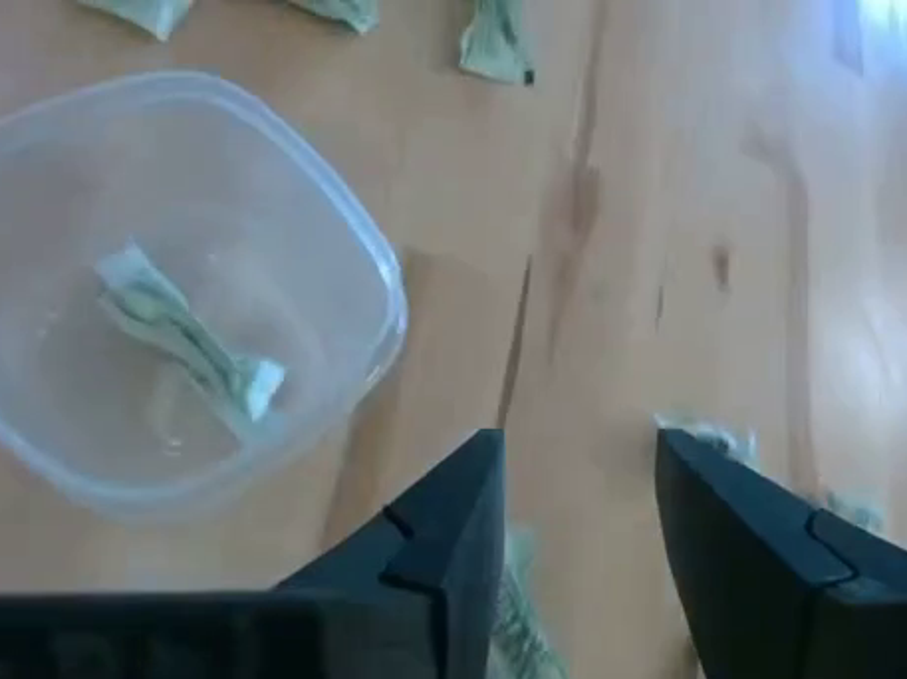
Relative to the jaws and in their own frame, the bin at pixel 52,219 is 0.137m to the left, 0.030m up and 0.074m forward.
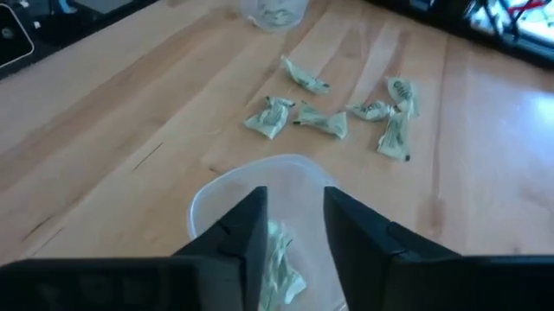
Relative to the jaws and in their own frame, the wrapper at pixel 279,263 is 0.008m to the left, 0.064m down and 0.038m forward.
